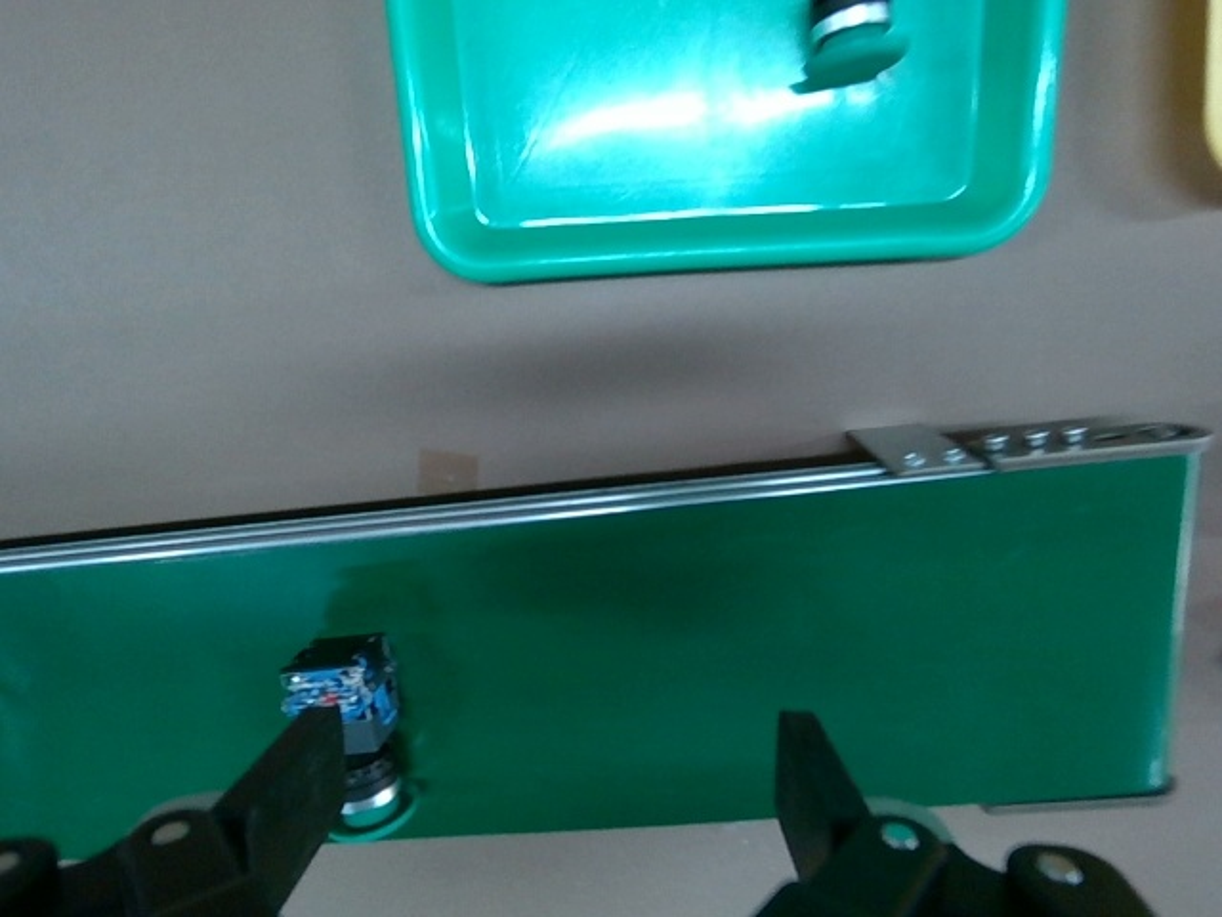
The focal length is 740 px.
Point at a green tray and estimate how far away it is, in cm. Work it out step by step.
Location: (634, 134)
Edge pixels: (405, 141), (1051, 141)
Span in pixels = 1051 - 405 = 646 px
Real span ~ 25.1 cm
Depth = focal length * real span / span in pixels = 740 * 25.1 / 646 = 28.8 cm
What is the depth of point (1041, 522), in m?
0.277
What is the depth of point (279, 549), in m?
0.298
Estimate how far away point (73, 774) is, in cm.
33.7
